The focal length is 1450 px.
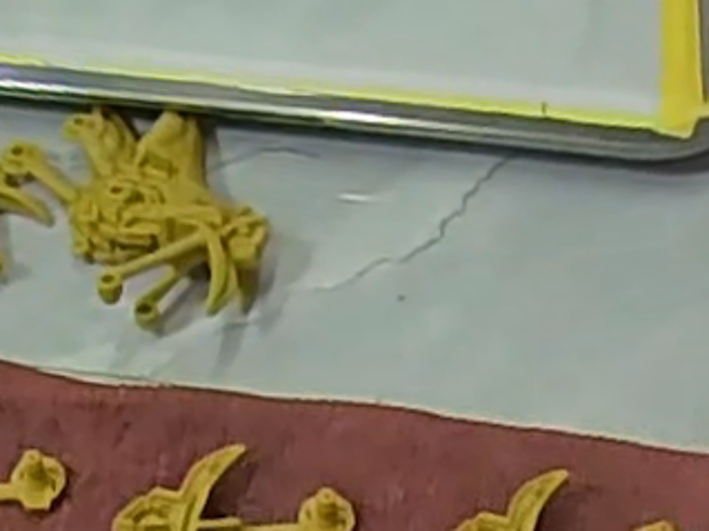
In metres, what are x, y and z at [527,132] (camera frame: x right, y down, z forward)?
(0.055, -0.042, 0.459)

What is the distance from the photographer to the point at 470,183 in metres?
0.47

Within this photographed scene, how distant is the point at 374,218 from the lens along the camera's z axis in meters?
0.46

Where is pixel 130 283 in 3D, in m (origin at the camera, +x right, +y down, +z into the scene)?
(-0.065, 0.005, 0.416)

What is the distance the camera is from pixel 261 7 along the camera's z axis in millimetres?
525

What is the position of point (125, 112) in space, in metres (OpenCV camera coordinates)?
(-0.076, -0.051, 0.477)

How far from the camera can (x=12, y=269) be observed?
1.438 feet

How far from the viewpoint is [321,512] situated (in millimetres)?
364

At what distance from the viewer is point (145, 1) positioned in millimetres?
522

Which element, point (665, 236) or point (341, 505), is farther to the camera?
point (665, 236)

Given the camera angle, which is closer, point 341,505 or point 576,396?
point 341,505

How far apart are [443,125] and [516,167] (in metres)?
0.03

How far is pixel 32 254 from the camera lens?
17.45 inches

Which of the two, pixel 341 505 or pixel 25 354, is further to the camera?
pixel 25 354

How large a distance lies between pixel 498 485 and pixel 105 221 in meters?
0.14

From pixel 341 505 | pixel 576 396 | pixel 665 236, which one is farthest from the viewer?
pixel 665 236

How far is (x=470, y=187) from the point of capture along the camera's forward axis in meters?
0.47

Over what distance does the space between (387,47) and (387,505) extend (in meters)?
0.19

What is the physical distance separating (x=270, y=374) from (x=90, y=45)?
0.16 metres

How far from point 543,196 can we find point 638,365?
7.1cm

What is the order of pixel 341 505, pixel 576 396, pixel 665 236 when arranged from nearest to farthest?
pixel 341 505 < pixel 576 396 < pixel 665 236

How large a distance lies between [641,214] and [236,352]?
0.447 ft

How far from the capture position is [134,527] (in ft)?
1.18
